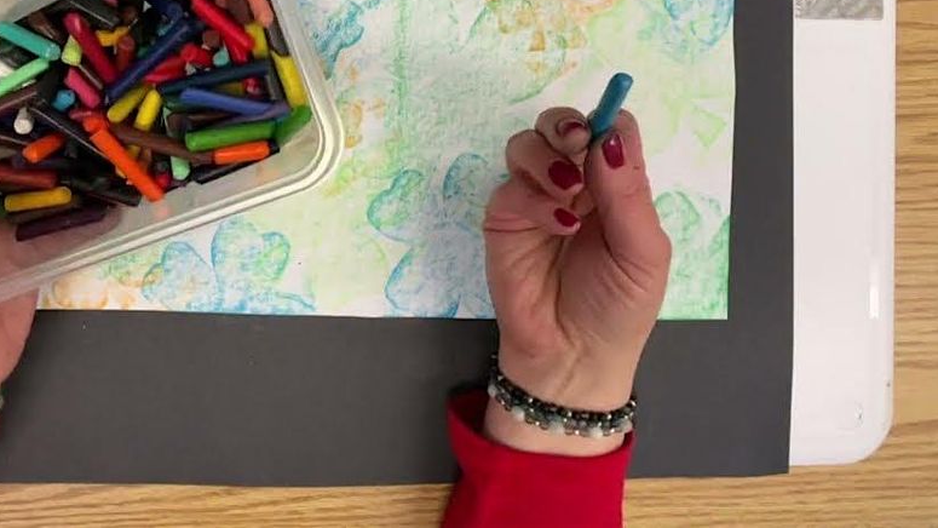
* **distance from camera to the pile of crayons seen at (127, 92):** 54.5 cm
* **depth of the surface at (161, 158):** 54.7 cm
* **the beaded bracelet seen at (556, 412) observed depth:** 55.8 cm
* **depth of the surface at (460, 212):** 59.2 cm
